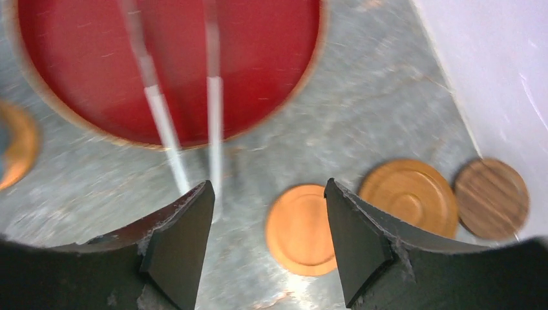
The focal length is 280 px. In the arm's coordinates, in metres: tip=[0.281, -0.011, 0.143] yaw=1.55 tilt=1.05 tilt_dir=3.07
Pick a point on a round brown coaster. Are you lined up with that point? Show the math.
Round brown coaster: pixel (492, 194)
Going straight down, the gripper lands at: (258, 193)
Offset right in the image ≈ 0.255 m
Offset up in the image ≈ 0.000 m
Image right, in the arm's axes = (cos(yaw), sin(yaw)) = (cos(1.55), sin(1.55)) = (0.021, 1.000)
Image up, in the arm's axes = (-sin(yaw), cos(yaw)) = (-1.000, 0.021)
Move = offset right × image right + offset up × image up = 0.255 × (0.021, 1.000) + 0.000 × (-1.000, 0.021) = (0.005, 0.255) m
Goal = tip + move = (0.281, -0.011) + (0.005, 0.255) = (0.286, 0.244) m
Distance to move = √(0.005² + 0.255²) = 0.255 m
Lined up (within 0.02 m)? 0.255 ≥ 0.02, so no
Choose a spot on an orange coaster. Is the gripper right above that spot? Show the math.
Orange coaster: pixel (297, 232)
Going straight down, the gripper lands at: (258, 193)
Offset right in the image ≈ 0.039 m
Offset up in the image ≈ -0.038 m
Image right, in the arm's axes = (cos(yaw), sin(yaw)) = (cos(1.55), sin(1.55)) = (0.021, 1.000)
Image up, in the arm's axes = (-sin(yaw), cos(yaw)) = (-1.000, 0.021)
Move = offset right × image right + offset up × image up = 0.039 × (0.021, 1.000) + (-0.038) × (-1.000, 0.021) = (0.039, 0.038) m
Goal = tip + move = (0.281, -0.011) + (0.039, 0.038) = (0.320, 0.027) m
Distance to move = √(0.039² + 0.038²) = 0.054 m
Lined up (within 0.02 m)? 0.054 ≥ 0.02, so no
